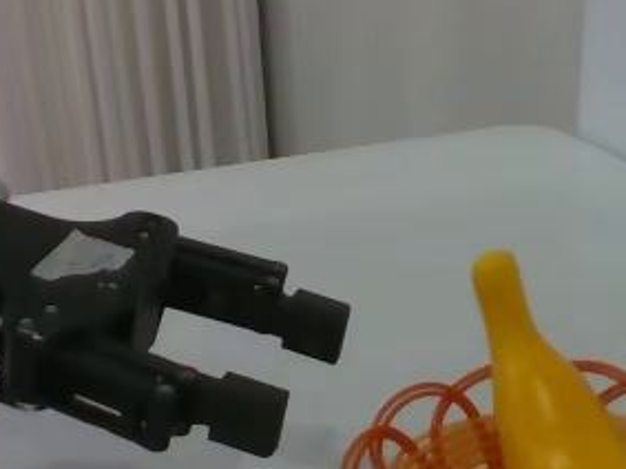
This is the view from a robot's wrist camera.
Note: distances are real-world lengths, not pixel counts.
point (423, 118) to point (310, 189) straight line: 2.5 feet
point (527, 217)-to-point (456, 71) depth gap: 2.3 feet
farther from camera (point (317, 162) vs point (423, 118)): Point (423, 118)
point (310, 189) depth value: 2.4 feet
